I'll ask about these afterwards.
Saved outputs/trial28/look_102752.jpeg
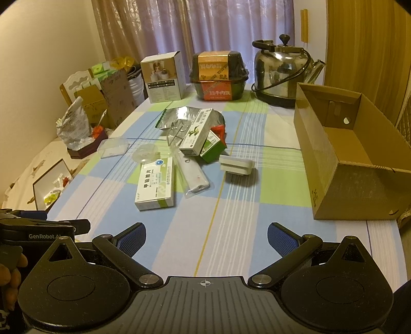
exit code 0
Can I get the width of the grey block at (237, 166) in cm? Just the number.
3.0
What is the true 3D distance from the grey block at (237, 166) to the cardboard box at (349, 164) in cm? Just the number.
19.2
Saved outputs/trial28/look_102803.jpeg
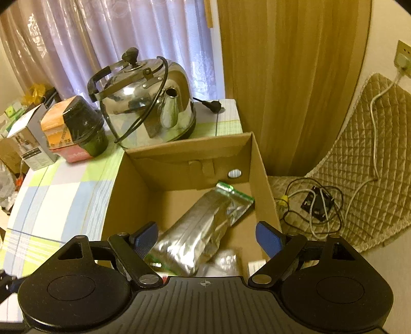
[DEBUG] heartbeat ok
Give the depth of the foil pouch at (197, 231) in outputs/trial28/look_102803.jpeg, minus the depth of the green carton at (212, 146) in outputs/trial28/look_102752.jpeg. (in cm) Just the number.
-14.1
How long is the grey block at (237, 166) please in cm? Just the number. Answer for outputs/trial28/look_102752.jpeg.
6.4
